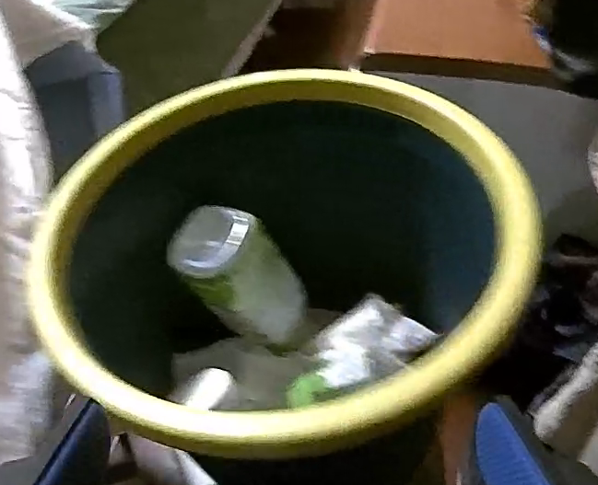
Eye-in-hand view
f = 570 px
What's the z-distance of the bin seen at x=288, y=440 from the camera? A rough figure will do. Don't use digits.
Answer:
Eighteen centimetres
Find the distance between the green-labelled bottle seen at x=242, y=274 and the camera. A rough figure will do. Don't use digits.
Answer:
Thirty-four centimetres
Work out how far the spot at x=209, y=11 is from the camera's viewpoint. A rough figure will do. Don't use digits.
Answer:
One hundred twenty-two centimetres
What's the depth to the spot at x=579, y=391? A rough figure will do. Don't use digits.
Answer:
Forty-two centimetres
